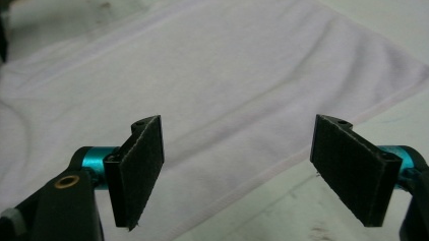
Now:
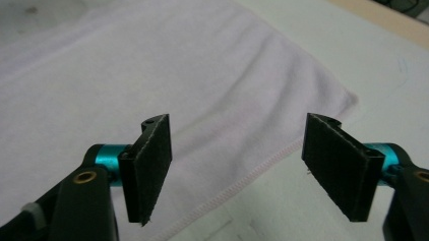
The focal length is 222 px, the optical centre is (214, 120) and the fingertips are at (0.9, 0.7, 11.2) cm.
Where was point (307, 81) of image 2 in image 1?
[378, 56]
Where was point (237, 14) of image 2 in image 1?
[298, 1]
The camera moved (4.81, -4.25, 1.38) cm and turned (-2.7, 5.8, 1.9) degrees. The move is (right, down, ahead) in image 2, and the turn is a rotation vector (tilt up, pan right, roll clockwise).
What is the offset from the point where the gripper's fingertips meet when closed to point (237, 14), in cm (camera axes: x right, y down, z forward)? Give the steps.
Match in image 1: (298, 1)
Lens distortion: small
Corrected for the turn = (298, 1) rotated by (2.7, -5.8, -1.9) degrees = (271, -11)
Parallax in x = 271 - 237 = 34 px
Pixels from centre = 271 - 214 = 57 px
Depth = (focal length × move right - pixels from centre × move ahead) / parallax = (222 × 4.81 - 57 × 1.38) / 34 = (1067.82 - 78.66) / 34 = 989.16 / 34 = 29.1 cm
Right of the camera = (x - centre x) × depth / focal length = (237 - 214) × 29.1 / 222 = 3.0 cm
Down from the camera = (y - centre y) × depth / focal length = (14 - 120) × 29.1 / 222 = -13.9 cm
Offset = (right, down, depth) - fingertips = (3.0, -13.9, 29.1) - (0.9, 0.7, 11.2) = (2.1, -14.6, 17.9) cm
Is that point where the fingertips would close? no
